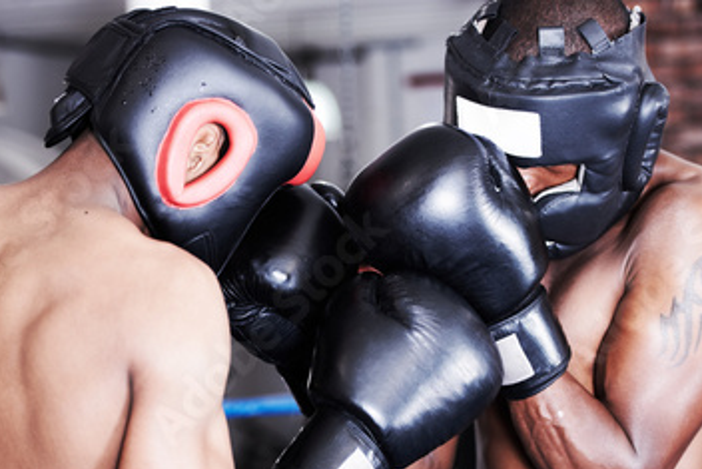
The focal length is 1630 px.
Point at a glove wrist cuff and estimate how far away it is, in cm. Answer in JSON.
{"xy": [332, 468], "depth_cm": 150.6}
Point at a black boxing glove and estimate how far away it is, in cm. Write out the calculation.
Position in the image: (465, 240)
Opposite edges: (393, 146), (563, 372)
Size in the image = √((563 − 393)² + (372 − 146)²) = 283 px
Physical size ≈ 28.1 cm
Depth = focal length × physical size / size in the image = 1630 × 28.1 / 283 = 161.8 cm
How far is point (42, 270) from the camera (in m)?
1.434
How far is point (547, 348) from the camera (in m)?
1.664
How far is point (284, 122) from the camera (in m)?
1.535
